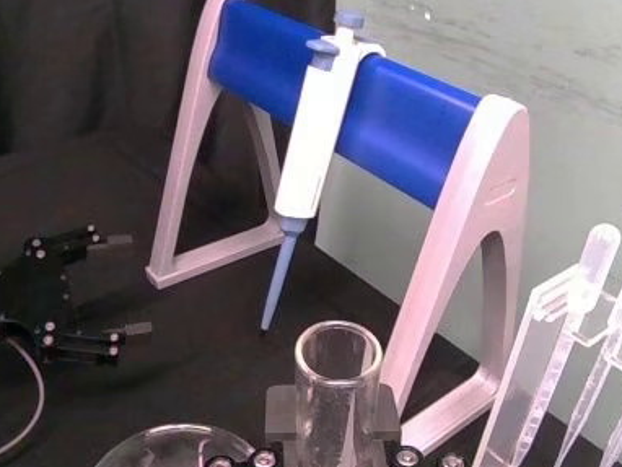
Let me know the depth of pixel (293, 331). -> 58.8 cm.
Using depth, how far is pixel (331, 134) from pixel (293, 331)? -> 23.4 cm.
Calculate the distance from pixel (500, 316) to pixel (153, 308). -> 30.8 cm.
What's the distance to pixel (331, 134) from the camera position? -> 41.3 cm.
